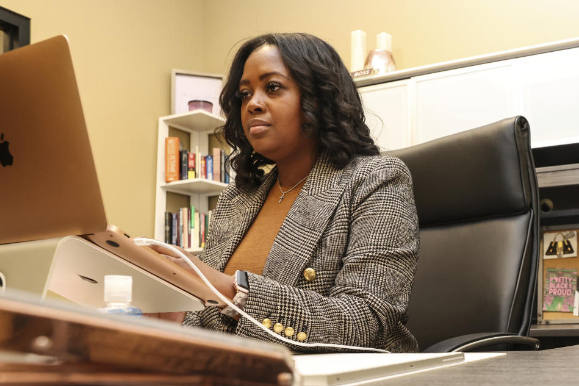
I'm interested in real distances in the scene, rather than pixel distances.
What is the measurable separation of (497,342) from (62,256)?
0.78 metres

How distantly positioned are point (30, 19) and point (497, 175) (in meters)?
2.70

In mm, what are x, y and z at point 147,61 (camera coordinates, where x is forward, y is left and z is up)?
(3746, 942, 873)

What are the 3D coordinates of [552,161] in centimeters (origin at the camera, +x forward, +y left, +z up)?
(268, -125, 15)

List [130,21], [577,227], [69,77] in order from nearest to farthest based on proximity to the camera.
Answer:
[69,77] → [577,227] → [130,21]

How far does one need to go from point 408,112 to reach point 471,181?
59.9 inches

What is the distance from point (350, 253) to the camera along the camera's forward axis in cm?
110

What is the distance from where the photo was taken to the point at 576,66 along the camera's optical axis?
249 cm

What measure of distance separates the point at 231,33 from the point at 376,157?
3056 mm

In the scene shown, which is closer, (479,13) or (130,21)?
(479,13)

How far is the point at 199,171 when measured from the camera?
11.8ft

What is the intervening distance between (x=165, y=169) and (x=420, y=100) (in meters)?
1.70

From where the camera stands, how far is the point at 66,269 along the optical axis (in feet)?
2.46

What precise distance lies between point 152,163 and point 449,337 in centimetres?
271

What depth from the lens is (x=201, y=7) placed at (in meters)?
4.27

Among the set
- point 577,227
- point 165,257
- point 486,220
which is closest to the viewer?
point 165,257

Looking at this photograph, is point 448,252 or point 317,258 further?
point 448,252

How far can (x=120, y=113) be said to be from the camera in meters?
3.50

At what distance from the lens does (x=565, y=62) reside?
2.52 m

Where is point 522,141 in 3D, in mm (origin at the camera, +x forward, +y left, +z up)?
(1310, -542, 119)

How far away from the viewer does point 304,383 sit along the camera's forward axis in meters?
0.42

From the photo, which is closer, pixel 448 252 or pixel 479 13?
pixel 448 252

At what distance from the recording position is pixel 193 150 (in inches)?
151
